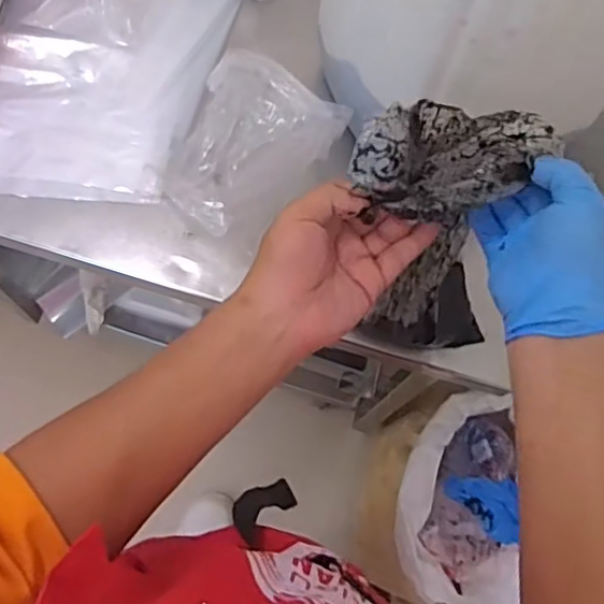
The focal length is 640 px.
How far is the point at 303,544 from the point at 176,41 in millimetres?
581

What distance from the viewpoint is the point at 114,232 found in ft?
2.292

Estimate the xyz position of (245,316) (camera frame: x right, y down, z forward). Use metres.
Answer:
(-0.037, 0.006, 0.403)

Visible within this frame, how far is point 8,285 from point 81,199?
0.734 metres

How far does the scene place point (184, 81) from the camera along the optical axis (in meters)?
0.742

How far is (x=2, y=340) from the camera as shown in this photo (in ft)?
4.752

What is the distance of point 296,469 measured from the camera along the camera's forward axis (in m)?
1.480

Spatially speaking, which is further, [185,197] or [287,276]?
[185,197]

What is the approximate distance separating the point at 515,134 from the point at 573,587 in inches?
10.76

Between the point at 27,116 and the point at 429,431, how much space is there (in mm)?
718

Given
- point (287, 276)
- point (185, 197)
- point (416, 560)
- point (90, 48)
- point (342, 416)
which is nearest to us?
point (287, 276)

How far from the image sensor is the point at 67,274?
4.336ft

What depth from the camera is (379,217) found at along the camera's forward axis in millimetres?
449

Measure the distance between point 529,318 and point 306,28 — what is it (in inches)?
22.40

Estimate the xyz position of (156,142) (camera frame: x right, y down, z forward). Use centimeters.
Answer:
(-17.7, -19.5, 73.7)

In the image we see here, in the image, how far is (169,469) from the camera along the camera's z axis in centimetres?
41.3

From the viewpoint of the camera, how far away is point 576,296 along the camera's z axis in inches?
15.46

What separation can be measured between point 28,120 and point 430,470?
73.3 cm

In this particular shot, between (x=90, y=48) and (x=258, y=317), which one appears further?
(x=90, y=48)

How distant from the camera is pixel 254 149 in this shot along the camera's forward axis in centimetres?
63.4

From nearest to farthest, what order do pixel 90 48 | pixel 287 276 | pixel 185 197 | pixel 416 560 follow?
1. pixel 287 276
2. pixel 185 197
3. pixel 90 48
4. pixel 416 560

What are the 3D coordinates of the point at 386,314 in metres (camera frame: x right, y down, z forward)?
(0.074, 0.006, 0.602)

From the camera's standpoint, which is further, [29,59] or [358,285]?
[29,59]
